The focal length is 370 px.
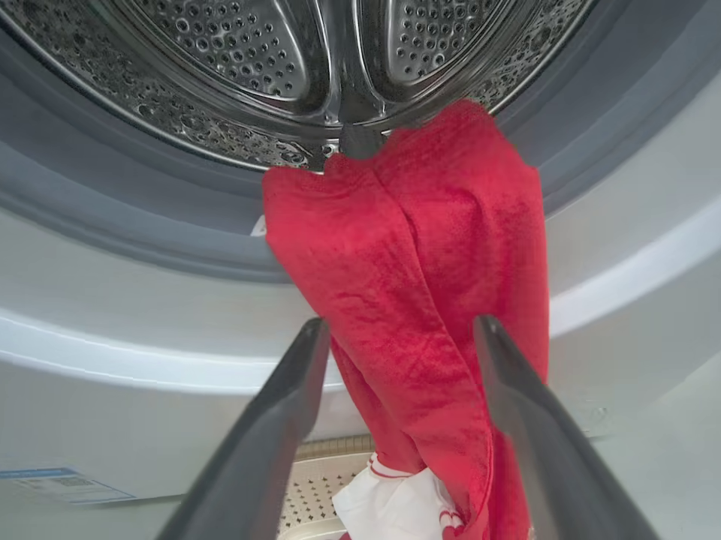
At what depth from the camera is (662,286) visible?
166 millimetres

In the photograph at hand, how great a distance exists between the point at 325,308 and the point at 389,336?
0.102 feet

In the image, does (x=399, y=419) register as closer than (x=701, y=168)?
No

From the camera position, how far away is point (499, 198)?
13.7cm

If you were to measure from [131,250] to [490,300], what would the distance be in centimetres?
14.8

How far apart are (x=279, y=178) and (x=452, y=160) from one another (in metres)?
0.073

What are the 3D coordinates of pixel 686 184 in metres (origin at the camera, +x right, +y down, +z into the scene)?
(0.138, -0.037, 0.142)

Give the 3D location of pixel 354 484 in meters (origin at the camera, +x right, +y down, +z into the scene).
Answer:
(-0.005, 0.151, 0.253)

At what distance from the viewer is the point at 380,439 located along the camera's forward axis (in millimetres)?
222

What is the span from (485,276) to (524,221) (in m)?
0.027

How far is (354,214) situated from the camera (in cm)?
14.8

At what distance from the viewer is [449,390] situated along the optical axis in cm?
17.2

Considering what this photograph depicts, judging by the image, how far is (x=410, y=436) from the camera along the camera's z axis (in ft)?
0.634

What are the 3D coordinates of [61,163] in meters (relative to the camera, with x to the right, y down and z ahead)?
(-0.106, -0.038, 0.139)

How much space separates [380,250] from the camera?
0.471ft

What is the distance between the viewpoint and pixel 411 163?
0.520 feet

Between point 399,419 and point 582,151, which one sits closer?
point 582,151

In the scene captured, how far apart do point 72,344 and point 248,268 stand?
93 mm

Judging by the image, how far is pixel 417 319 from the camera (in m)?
0.158

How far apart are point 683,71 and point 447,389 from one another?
154mm
